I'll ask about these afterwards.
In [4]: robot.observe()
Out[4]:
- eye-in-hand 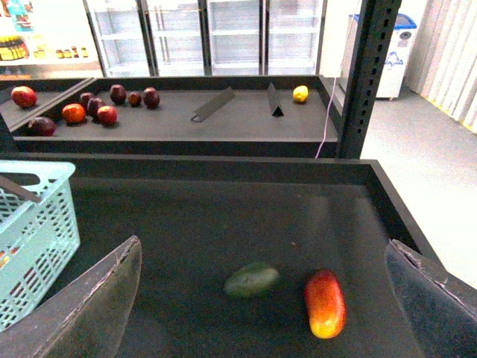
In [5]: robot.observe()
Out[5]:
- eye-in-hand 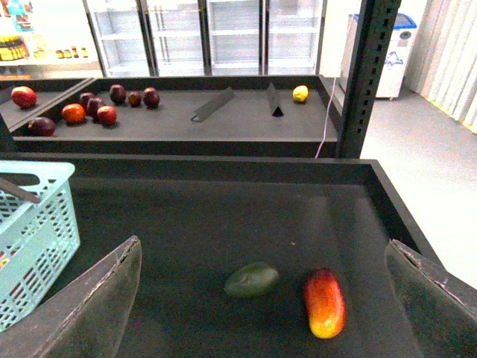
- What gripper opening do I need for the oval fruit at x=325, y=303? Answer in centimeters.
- 6.3 cm
